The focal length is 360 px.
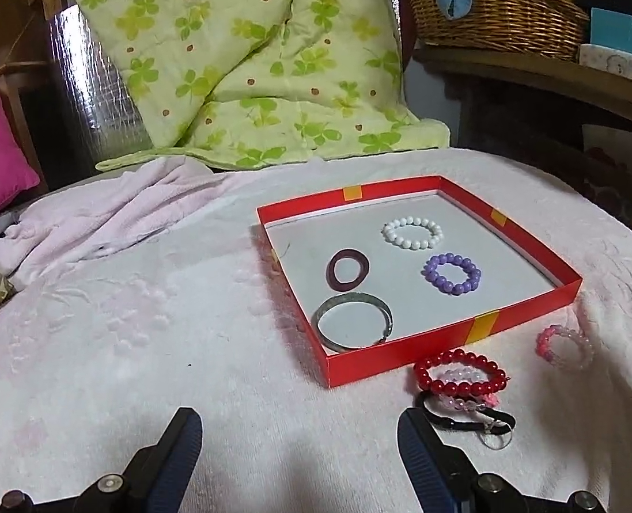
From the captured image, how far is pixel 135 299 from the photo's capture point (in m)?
0.349

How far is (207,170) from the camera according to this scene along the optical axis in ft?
2.229

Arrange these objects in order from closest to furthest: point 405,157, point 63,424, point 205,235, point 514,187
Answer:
point 63,424 → point 205,235 → point 514,187 → point 405,157

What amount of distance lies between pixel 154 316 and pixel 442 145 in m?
0.708

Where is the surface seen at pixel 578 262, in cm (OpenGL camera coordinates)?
(32.3, 0.9, -34.9)

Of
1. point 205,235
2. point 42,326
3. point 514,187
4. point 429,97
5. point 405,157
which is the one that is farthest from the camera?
point 429,97

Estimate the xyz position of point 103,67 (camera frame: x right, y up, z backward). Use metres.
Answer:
(-0.587, 0.583, -0.783)

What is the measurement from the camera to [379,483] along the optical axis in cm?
17.2

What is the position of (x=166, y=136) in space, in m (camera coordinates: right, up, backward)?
(-0.379, 0.328, -0.830)

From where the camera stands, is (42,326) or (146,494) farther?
(42,326)

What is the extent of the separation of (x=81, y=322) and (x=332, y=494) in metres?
0.324

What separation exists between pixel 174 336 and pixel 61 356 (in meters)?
0.134

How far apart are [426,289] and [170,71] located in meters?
0.845

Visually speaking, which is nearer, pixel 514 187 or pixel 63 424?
pixel 63 424

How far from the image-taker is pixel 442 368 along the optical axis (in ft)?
0.777

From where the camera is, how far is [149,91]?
0.790 meters

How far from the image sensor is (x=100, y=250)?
0.508 metres

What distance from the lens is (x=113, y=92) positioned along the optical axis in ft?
2.702

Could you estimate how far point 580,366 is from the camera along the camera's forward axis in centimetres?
21.8

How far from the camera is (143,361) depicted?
27.1 centimetres

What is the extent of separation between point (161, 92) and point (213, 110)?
15.1 cm

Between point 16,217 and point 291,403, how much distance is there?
69.1 cm

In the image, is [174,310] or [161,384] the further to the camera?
[174,310]
